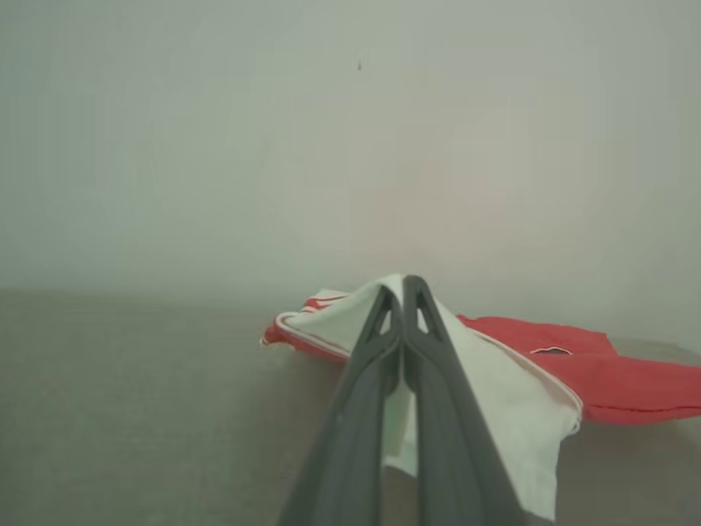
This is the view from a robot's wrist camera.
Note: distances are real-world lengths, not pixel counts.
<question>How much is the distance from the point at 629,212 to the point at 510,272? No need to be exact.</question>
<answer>A string stretched from the point at 629,212 to the point at 510,272 would measure 23 cm.</answer>
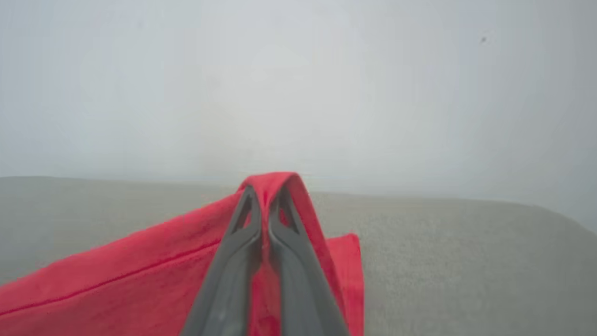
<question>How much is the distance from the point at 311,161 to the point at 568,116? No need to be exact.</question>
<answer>A string stretched from the point at 311,161 to the point at 568,116 would measure 41 cm.</answer>
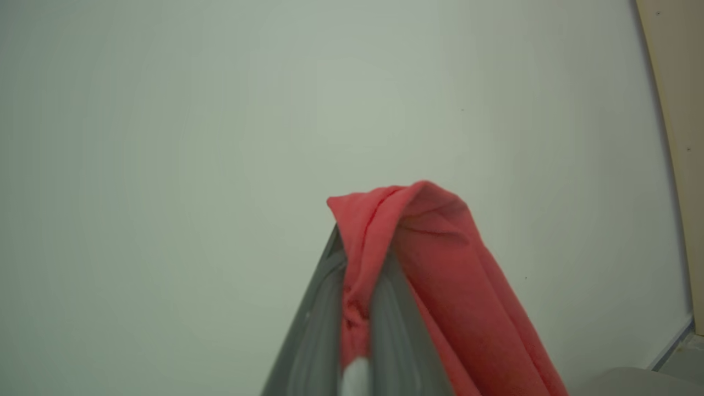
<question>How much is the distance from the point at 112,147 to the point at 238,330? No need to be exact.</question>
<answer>A string stretched from the point at 112,147 to the point at 238,330 would measure 39 cm.</answer>
